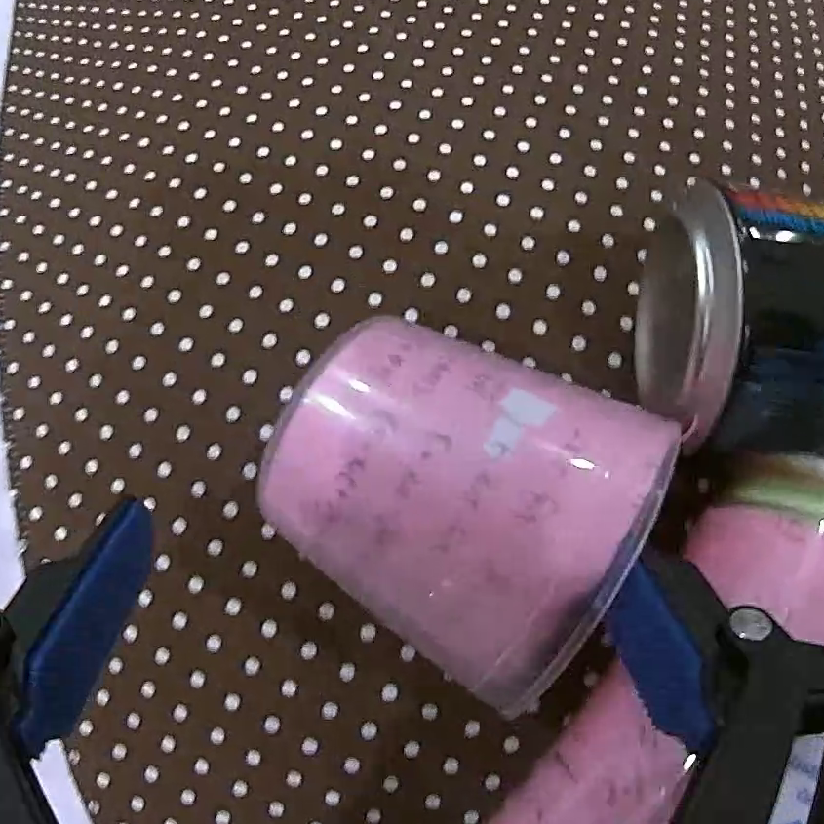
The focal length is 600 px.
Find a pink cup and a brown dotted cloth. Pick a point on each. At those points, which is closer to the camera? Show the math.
Pink cup: at (482, 498), depth ≈ 9.7 cm
Brown dotted cloth: at (416, 54), depth ≈ 20.3 cm
Compare the depths: 9.7 < 20.3
Closer: pink cup
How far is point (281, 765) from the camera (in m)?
0.127
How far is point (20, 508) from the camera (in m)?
0.161
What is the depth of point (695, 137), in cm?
17.8
